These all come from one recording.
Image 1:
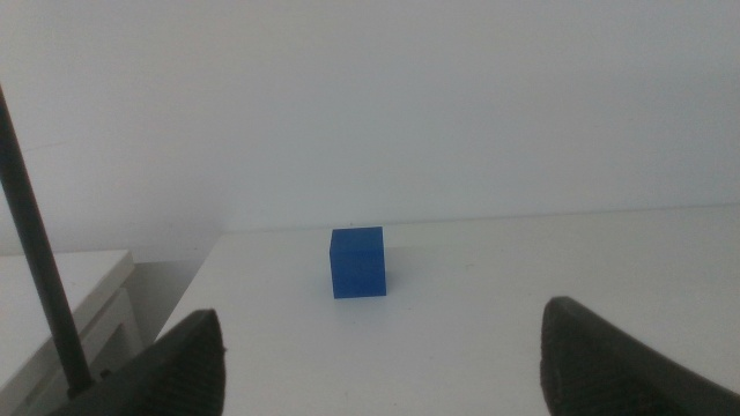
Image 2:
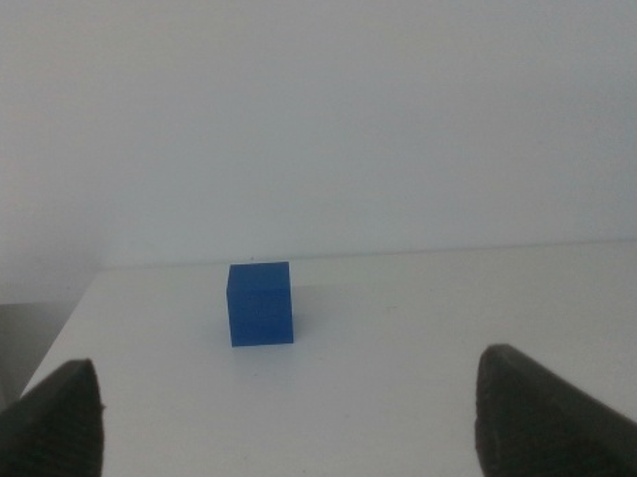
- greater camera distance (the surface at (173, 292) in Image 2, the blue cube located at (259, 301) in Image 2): surface at (173, 292) in Image 2
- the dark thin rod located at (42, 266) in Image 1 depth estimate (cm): 40.5
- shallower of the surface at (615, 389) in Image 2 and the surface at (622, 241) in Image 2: surface at (615, 389) in Image 2
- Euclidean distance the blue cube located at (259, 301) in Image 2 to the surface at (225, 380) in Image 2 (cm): 6.8
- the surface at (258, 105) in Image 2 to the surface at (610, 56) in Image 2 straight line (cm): 33.3
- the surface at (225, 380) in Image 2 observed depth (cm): 46.2
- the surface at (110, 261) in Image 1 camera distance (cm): 61.5
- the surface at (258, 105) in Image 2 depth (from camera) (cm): 59.8
